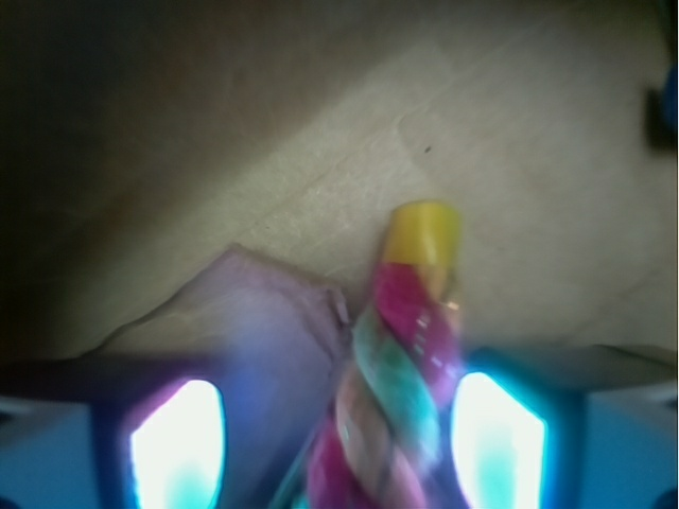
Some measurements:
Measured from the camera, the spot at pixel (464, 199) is 85 mm away.
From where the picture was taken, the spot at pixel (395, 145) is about 85 mm away.
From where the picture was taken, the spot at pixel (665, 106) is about 74 mm away.
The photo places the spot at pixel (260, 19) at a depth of 85 mm.
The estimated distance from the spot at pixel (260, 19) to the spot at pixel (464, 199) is 68 mm.
